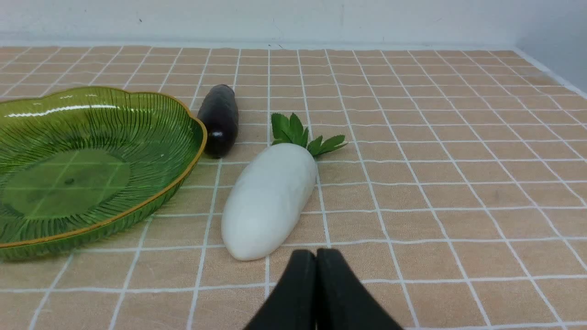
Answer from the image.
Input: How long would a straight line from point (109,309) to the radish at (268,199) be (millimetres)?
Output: around 122 millimeters
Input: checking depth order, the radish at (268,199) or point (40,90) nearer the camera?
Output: the radish at (268,199)
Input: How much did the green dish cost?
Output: Can't tell from the photo.
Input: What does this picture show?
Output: It shows a brownish tiled surface with a shiny green dish at the left, a smooth whitish object with green leaves at its far end, a small dark oval object behind, and dark gripper tips at the bottom edge.
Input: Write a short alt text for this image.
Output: A green dish, a pale rounded object with green leaves by it, and a dark oval object sit on a tiled surface.
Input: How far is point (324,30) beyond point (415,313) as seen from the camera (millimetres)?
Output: around 409 millimeters
